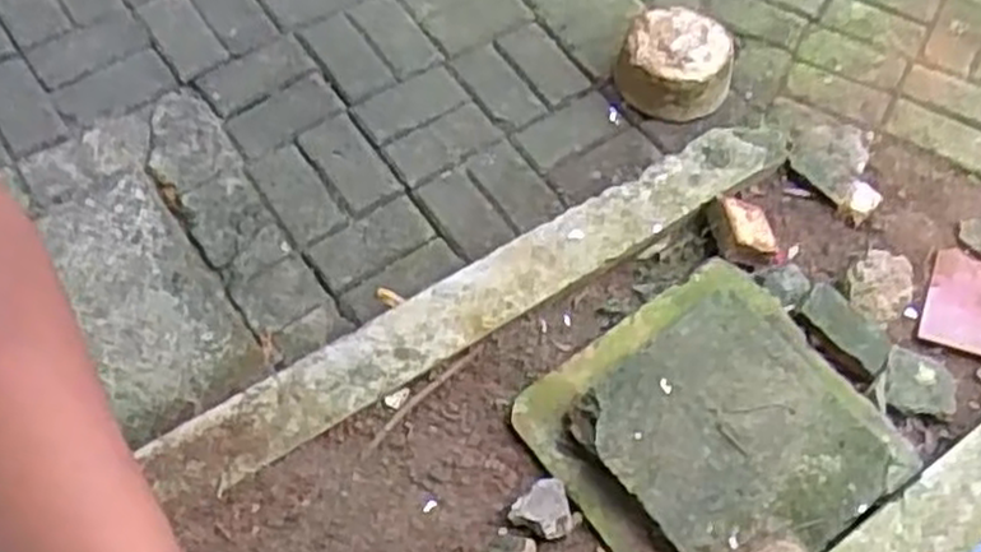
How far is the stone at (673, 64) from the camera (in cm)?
186.4
